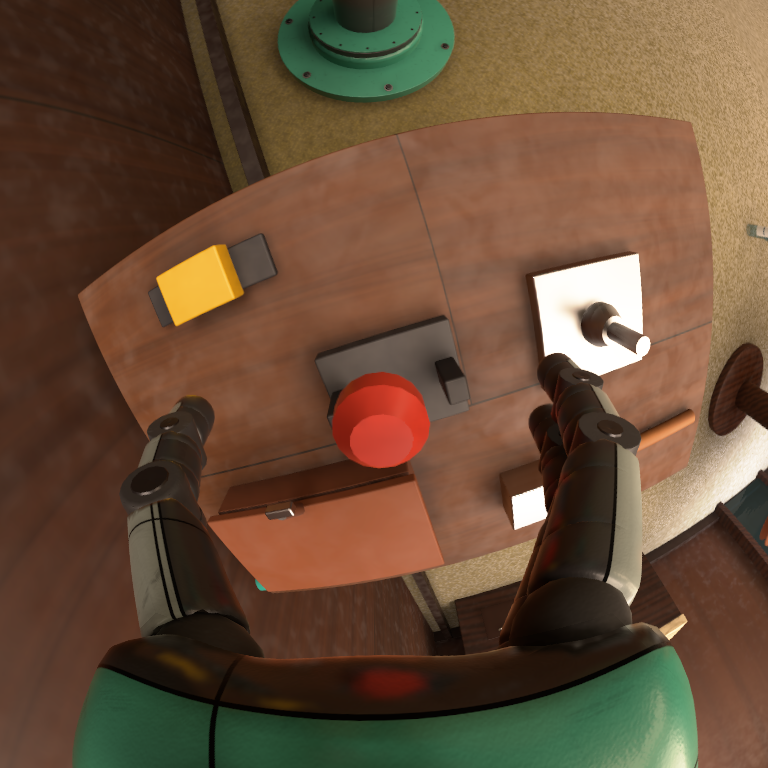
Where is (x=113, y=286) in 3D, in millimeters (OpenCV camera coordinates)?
(-256, -92, 239)

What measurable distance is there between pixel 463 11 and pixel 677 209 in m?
1.112

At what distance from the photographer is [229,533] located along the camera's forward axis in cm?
28.7

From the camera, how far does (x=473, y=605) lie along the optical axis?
5.577 feet

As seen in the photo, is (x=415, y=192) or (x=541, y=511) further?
(x=541, y=511)

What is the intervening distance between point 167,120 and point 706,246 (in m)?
1.025

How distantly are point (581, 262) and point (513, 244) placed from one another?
0.211 feet

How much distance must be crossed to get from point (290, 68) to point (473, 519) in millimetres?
1192

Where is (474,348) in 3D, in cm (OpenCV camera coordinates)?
(7.7, -3.0, 28.0)

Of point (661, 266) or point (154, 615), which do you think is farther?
point (661, 266)

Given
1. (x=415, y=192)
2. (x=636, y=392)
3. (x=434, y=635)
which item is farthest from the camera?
(x=434, y=635)

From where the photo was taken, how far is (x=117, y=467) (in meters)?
0.305

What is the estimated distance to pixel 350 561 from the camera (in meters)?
0.304

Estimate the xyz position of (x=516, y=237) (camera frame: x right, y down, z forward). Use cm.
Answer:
(10.7, -11.8, 24.1)

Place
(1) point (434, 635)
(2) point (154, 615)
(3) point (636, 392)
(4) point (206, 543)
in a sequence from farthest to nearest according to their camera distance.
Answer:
(1) point (434, 635) → (3) point (636, 392) → (4) point (206, 543) → (2) point (154, 615)

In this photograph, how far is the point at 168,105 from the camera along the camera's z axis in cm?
50.6

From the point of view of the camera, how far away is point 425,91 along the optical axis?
2.457ft

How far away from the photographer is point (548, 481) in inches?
3.75

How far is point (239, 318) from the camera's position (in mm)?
261

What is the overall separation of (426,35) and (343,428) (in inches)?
46.70

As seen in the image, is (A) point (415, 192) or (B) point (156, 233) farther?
(B) point (156, 233)

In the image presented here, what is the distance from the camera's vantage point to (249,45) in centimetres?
63.3

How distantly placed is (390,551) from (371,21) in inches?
43.52
